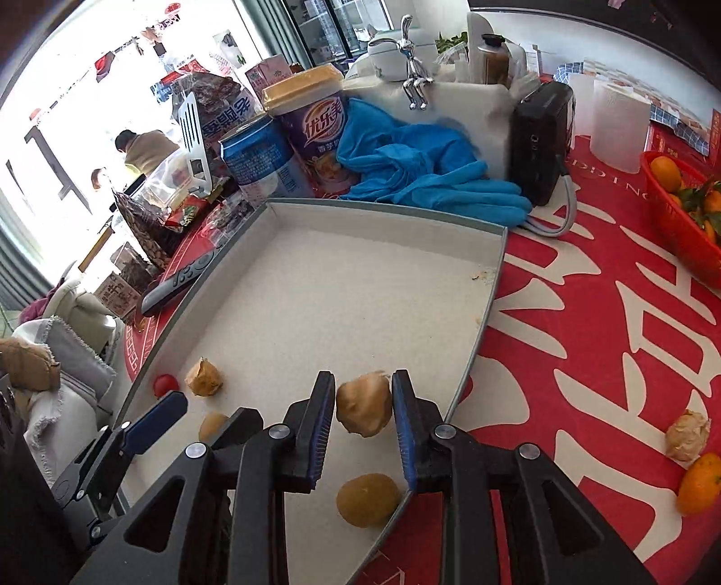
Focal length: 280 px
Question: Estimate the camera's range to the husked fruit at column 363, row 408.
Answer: It's about 11cm away.

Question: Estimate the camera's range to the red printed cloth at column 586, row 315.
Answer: It's about 13cm away.

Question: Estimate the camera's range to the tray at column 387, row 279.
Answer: It's about 18cm away.

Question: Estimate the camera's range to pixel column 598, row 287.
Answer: It's about 13cm away.

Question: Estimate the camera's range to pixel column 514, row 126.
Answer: It's about 15cm away.

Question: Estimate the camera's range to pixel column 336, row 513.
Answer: It's about 11cm away.

